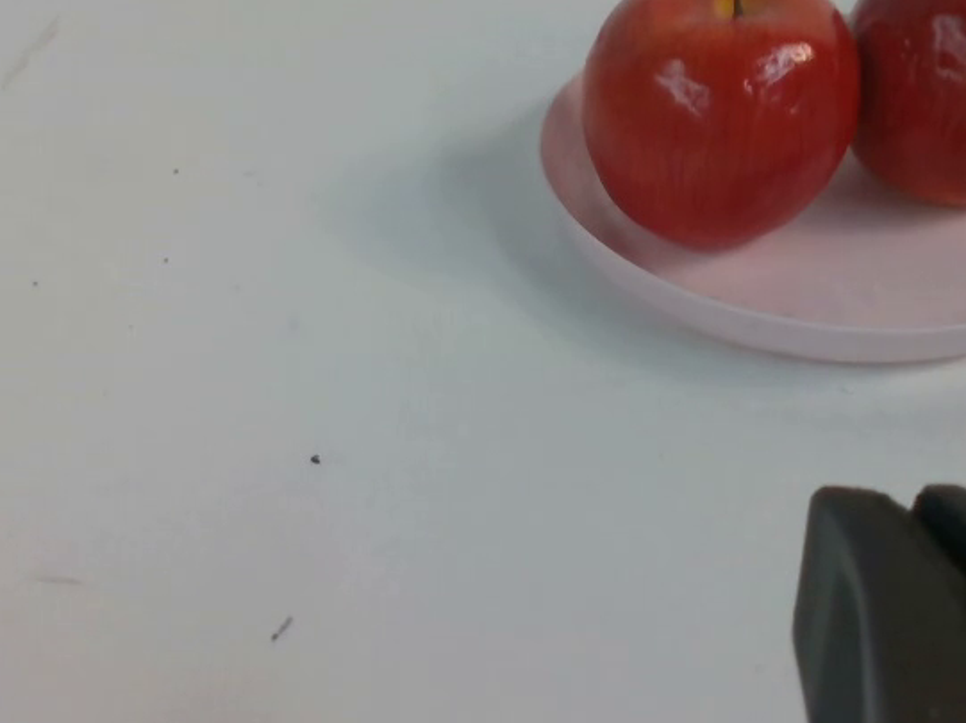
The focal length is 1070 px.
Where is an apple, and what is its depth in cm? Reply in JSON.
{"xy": [722, 74], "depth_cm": 28.8}
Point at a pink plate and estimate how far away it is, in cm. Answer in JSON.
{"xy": [875, 279], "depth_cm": 32.7}
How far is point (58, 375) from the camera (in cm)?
31.9
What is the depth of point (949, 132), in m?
0.31
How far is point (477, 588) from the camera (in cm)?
25.5
